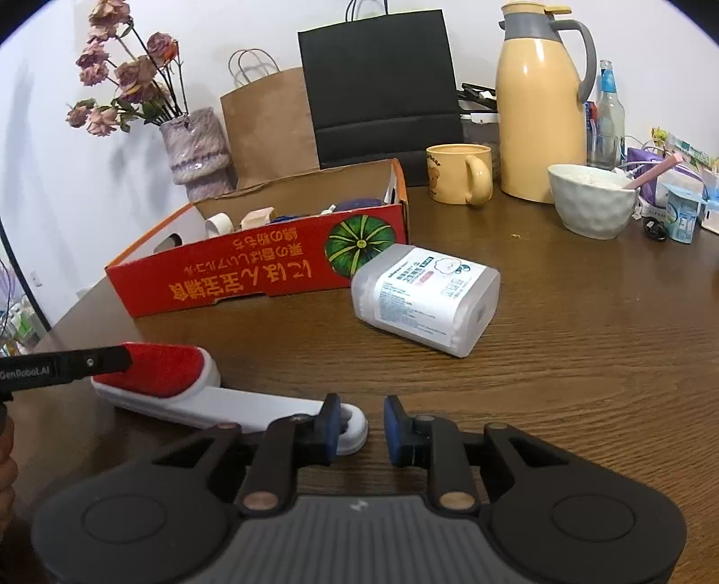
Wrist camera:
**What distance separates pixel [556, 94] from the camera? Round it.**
30cm

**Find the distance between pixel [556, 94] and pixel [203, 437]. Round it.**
50cm

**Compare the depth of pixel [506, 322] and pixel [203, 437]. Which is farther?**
Pixel [506, 322]

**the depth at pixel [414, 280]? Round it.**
20cm

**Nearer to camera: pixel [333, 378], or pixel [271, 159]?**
Pixel [333, 378]

